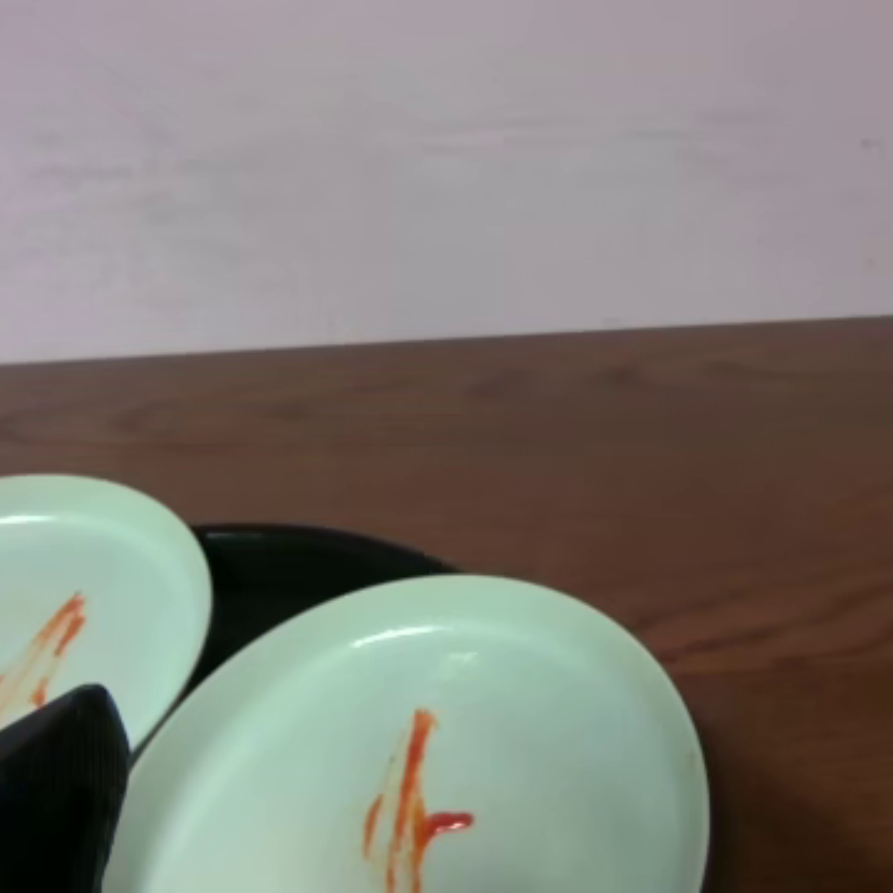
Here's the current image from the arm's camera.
Counting only the direction the gripper points, the plate located at column 435, row 745 is ahead of the jaw tips by 14 centimetres.
To reach the plate located at column 435, row 745, the hand has to go left.
In the tool frame, the up-or-down offset from the tool line to the plate located at column 435, row 745 is 15 centimetres down.
